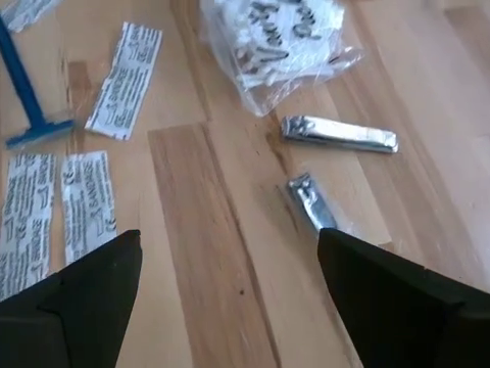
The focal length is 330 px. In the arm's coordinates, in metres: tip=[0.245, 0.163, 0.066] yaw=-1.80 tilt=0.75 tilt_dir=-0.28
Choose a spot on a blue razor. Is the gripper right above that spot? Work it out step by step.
Blue razor: pixel (25, 87)
Where the gripper would land: (217, 271)
Gap right in the picture ≈ -0.117 m
Gap up in the picture ≈ 0.105 m
Picture right, in the arm's axes = (cos(yaw), sin(yaw)) = (cos(-1.80), sin(-1.80)) = (-0.227, -0.974)
Picture up, in the arm's axes = (-sin(yaw), cos(yaw)) = (0.974, -0.227)
Move = gap right × picture right + gap up × picture up = -0.117 × (-0.227, -0.974) + 0.105 × (0.974, -0.227) = (0.129, 0.090) m
Goal = tip + move = (0.245, 0.163) + (0.129, 0.090) = (0.374, 0.253) m
Length of the move = √(0.129² + 0.090²) = 0.157 m
Lined up (within 0.02 m)? 0.157 ≥ 0.02, so no
